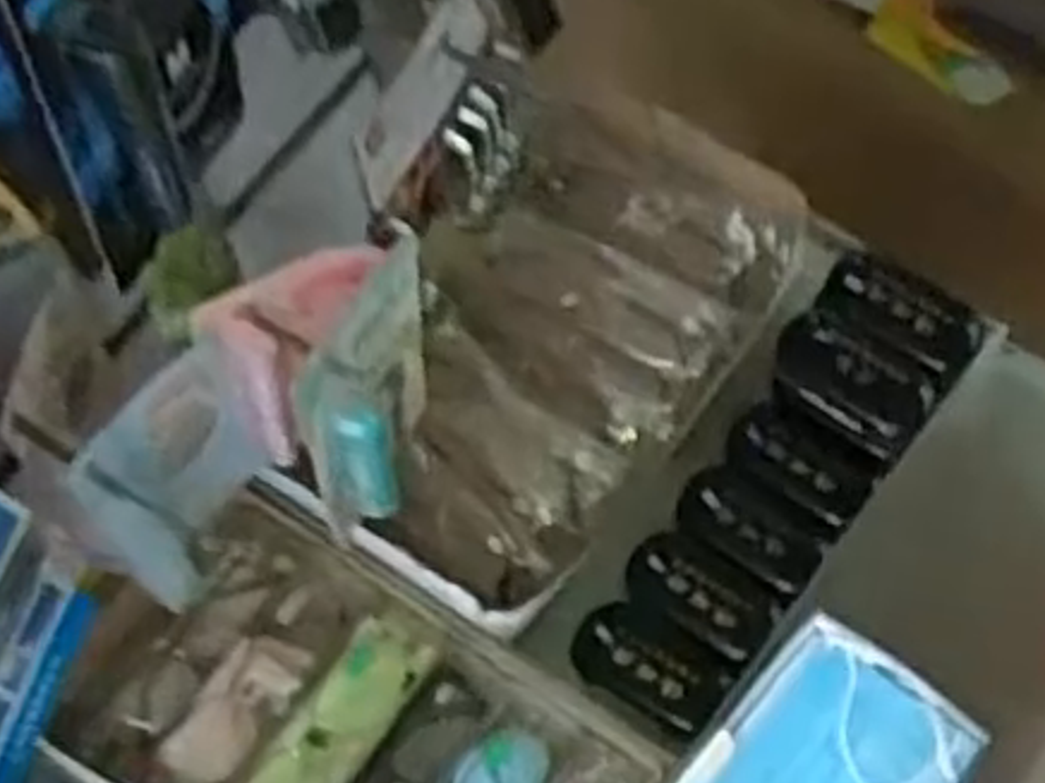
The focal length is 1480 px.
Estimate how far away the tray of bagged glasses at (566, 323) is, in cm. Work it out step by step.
Opposite edges: (665, 110), (413, 561)
Real size ≈ 27.3 cm
Apparent size = √((665 - 413)² + (561 - 110)²) = 517 px
Distance = focal length · real size / apparent size = 1480 · 27.3 / 517 = 78.2 cm
